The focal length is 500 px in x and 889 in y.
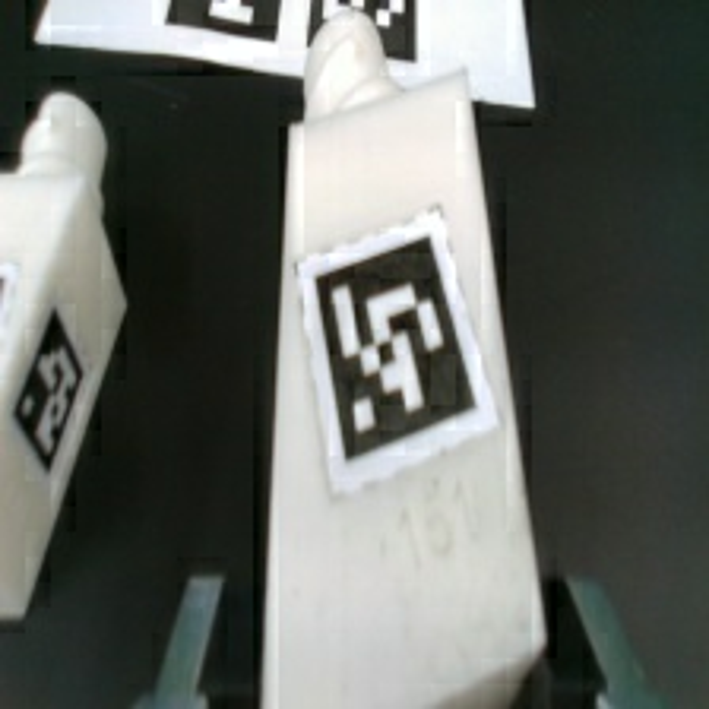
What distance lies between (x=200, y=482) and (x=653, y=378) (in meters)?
0.154

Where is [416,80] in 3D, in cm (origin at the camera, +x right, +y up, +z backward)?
(2.4, 6.5, -21.5)

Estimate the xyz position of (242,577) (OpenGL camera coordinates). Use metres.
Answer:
(-0.034, -0.037, -0.145)

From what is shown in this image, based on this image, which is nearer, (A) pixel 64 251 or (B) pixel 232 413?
(A) pixel 64 251

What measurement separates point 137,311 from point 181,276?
0.016 meters

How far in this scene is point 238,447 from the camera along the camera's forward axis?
15.8 centimetres

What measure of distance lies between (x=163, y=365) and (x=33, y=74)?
103 millimetres

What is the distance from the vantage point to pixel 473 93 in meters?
0.215

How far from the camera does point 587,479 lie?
0.161 metres

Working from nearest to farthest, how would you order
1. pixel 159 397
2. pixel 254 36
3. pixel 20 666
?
1. pixel 20 666
2. pixel 159 397
3. pixel 254 36

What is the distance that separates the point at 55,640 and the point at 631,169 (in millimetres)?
224

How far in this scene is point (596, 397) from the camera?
0.561 ft

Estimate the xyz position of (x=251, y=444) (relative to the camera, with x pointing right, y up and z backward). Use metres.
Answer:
(-0.034, -0.017, -0.158)

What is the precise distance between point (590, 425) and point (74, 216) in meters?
0.163

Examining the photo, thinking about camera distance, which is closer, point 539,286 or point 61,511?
point 61,511

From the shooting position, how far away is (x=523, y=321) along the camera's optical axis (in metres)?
0.179

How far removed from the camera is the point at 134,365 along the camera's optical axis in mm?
165

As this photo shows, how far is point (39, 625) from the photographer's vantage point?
13.8 cm

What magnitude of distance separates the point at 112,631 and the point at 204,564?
0.084ft

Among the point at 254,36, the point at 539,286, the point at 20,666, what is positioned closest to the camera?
the point at 20,666

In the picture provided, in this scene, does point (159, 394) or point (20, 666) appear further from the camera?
point (159, 394)

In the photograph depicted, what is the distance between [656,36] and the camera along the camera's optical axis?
236 millimetres

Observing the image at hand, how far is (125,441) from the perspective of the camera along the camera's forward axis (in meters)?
0.156
